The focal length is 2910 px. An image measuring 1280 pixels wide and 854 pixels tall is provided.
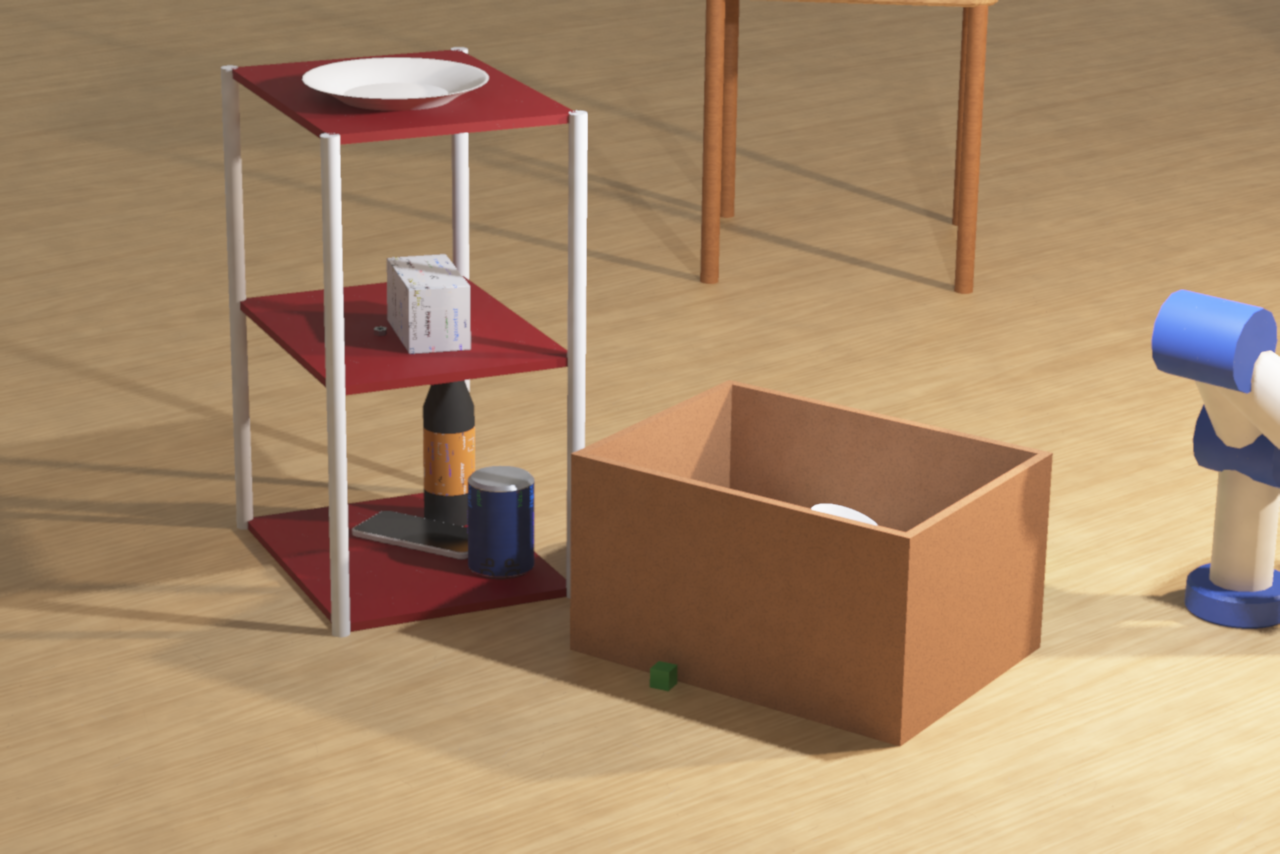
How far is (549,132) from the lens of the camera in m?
5.253

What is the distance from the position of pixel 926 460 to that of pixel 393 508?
0.683 m

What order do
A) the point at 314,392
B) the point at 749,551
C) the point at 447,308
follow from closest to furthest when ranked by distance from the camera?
the point at 749,551, the point at 447,308, the point at 314,392

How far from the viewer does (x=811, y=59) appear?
5.871 metres

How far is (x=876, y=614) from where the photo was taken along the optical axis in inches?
111.56

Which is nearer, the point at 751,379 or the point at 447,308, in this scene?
the point at 447,308

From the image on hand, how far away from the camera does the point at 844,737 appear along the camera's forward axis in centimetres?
287.8

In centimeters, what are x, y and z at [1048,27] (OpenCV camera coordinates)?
(87.1, -85.2, 620.8)

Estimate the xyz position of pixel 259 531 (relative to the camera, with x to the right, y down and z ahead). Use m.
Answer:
(-0.438, 0.120, 3.353)

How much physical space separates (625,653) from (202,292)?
4.816 ft

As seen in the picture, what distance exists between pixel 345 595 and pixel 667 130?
2340 mm

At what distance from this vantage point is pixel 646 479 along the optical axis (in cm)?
295.2

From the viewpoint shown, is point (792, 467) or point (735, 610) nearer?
point (735, 610)

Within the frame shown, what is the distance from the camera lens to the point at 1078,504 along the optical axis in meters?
3.501

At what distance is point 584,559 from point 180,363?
3.677 ft

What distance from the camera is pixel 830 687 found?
2889 mm

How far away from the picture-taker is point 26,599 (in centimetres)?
318.1
